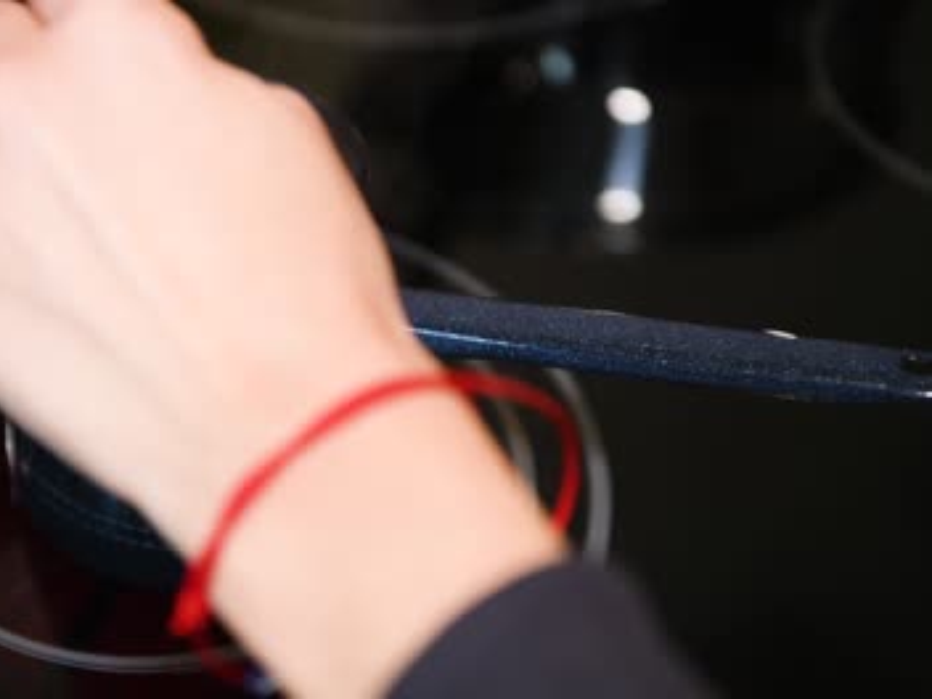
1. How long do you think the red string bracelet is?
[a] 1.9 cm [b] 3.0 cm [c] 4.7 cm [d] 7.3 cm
d
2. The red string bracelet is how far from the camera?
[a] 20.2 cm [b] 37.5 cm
b
